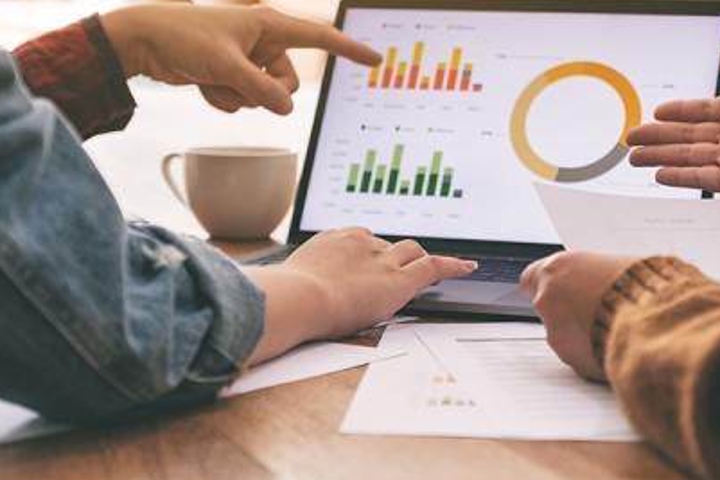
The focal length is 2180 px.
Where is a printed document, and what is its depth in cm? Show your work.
Position in the image: (482, 389)
Edges: (367, 374), (614, 400)
Size in pixels = sqrt((614 - 367)^2 + (400 - 374)^2) = 248 px
Real size ≈ 15.7 cm
Distance = focal length * real size / size in pixels = 2180 * 15.7 / 248 = 138.0 cm
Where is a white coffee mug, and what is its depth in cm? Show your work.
Position in the image: (236, 187)
Edges: (166, 180), (293, 195)
Size in pixels = sqrt((293 - 166)^2 + (195 - 180)^2) = 128 px
Real size ≈ 11.2 cm
Distance = focal length * real size / size in pixels = 2180 * 11.2 / 128 = 190.8 cm
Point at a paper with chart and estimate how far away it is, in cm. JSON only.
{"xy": [695, 238], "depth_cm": 150.1}
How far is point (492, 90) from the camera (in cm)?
178.6
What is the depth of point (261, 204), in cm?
190.0
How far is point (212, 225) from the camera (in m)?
1.91
